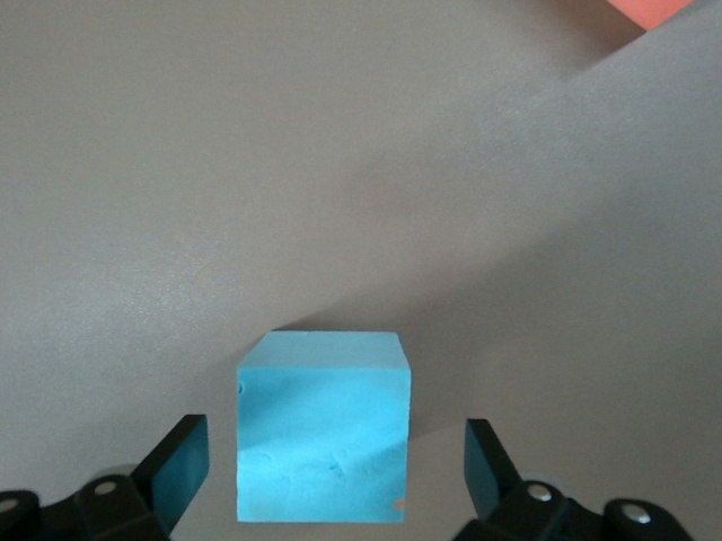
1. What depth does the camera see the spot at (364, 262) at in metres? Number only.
0.206
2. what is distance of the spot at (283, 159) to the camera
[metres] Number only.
0.200
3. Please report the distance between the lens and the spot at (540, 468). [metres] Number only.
0.219
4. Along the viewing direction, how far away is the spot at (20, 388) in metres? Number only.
0.208
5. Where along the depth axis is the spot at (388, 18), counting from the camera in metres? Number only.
0.195
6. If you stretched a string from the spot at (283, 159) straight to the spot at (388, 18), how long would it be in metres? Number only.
0.079
